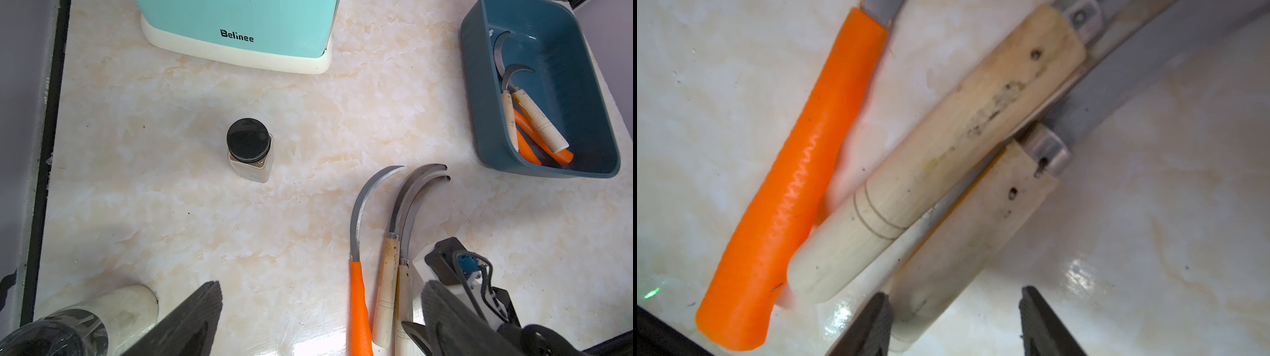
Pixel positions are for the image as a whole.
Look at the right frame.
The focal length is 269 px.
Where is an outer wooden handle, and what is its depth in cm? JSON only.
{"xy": [967, 220], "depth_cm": 9.1}
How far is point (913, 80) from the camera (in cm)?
10.4
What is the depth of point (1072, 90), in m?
0.088
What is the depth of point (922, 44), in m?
0.101
